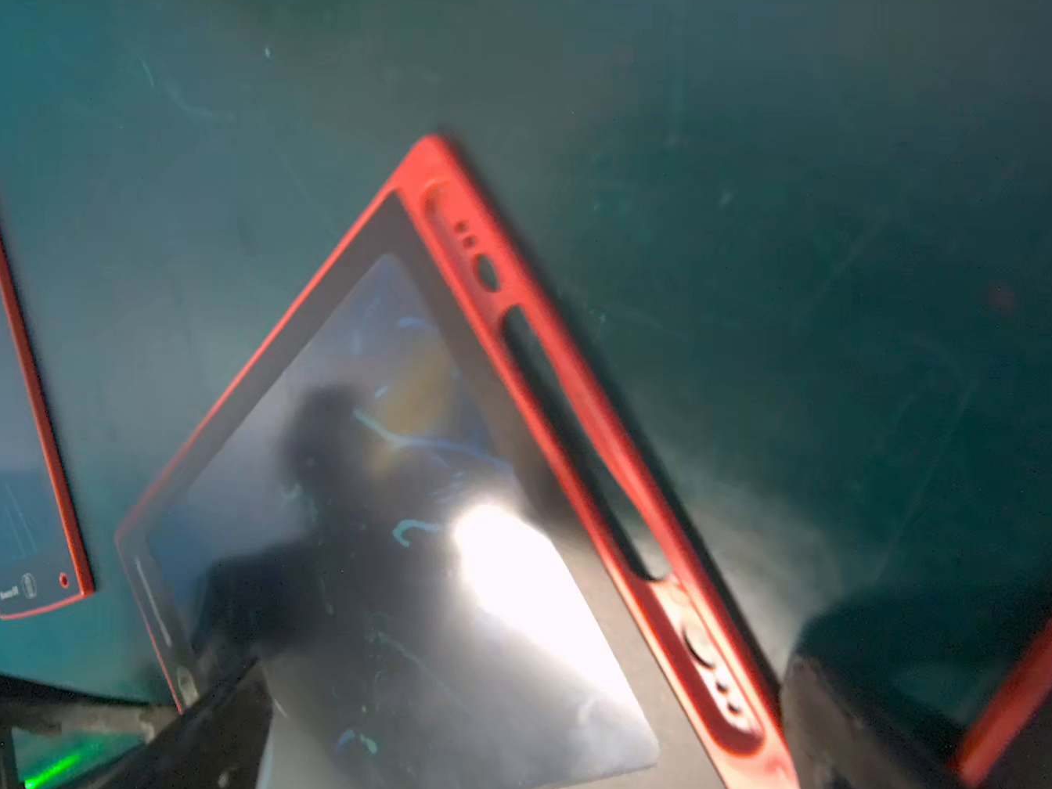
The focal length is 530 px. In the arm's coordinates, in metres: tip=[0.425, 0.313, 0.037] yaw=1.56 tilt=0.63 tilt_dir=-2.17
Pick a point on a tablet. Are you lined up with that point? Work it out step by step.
Tablet: at (374, 532)
Spot straight below the gripper: (592, 636)
Gap right in the picture ≈ -0.065 m
Gap up in the picture ≈ 0.008 m
Picture right, in the arm's axes = (cos(yaw), sin(yaw)) = (cos(1.56), sin(1.56)) = (0.011, 1.000)
Picture up, in the arm's axes = (-sin(yaw), cos(yaw)) = (-1.000, 0.011)
Move = gap right × picture right + gap up × picture up = -0.065 × (0.011, 1.000) + 0.008 × (-1.000, 0.011) = (-0.009, -0.065) m
Target = tip + move = (0.425, 0.313) + (-0.009, -0.065) = (0.416, 0.248) m
Distance to move = √((-0.009)² + (-0.065)²) = 0.066 m
Lined up (within 0.02 m)? 0.066 ≥ 0.02, so no
